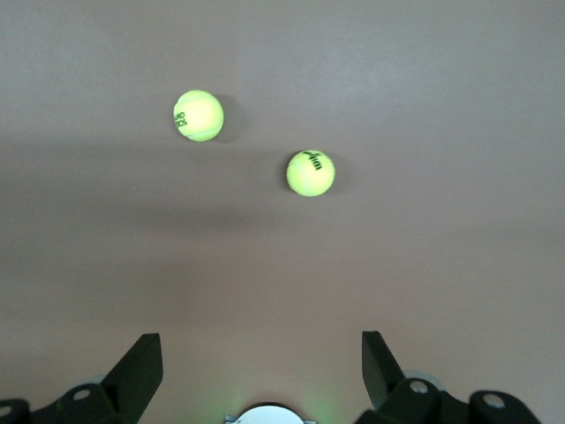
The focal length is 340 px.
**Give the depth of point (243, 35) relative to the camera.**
47.7 centimetres

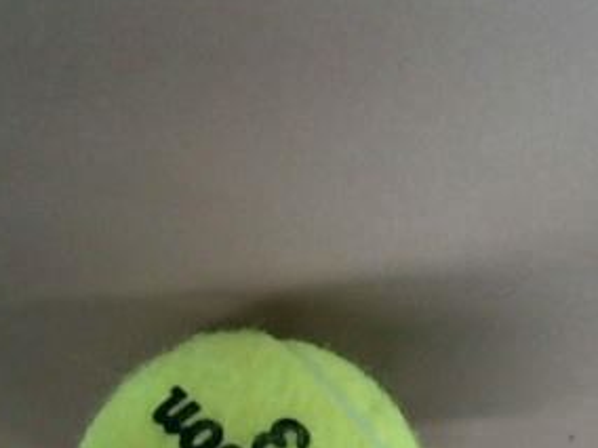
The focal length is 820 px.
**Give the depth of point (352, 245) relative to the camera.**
16.2 centimetres

